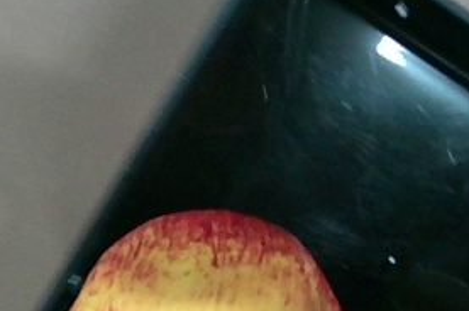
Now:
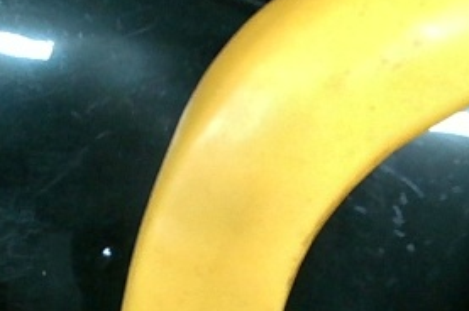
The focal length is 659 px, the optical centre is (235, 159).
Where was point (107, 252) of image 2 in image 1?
[391, 260]
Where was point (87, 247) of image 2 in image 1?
[381, 256]
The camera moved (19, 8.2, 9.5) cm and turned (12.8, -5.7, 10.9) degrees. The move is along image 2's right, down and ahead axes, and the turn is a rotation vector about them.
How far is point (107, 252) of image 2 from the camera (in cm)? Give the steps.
In image 1: (391, 260)
Lens distortion: small
Without the rotation = (391, 260) rotated by (-12.8, 5.7, -10.9) degrees = (506, 382)
Parallax in x = 506 - 107 = 399 px
Pixels from centre = 506 - 235 = 271 px
Depth = (focal length · move right - pixels from centre · move ahead) / parallax = (659 · 19 - 271 · 9.5) / 399 = (12521 - 2574.5) / 399 = 9946.5 / 399 = 24.9 cm
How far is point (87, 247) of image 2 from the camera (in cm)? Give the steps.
In image 1: (381, 256)
Lens distortion: small
Without the rotation = (381, 256) rotated by (-12.8, 5.7, -10.9) degrees = (494, 379)
Parallax in x = 494 - 87 = 407 px
Pixels from centre = 494 - 235 = 259 px
Depth = (focal length · move right - pixels from centre · move ahead) / parallax = (659 · 19 - 259 · 9.5) / 407 = (12521 - 2460.5) / 407 = 10060.5 / 407 = 24.7 cm
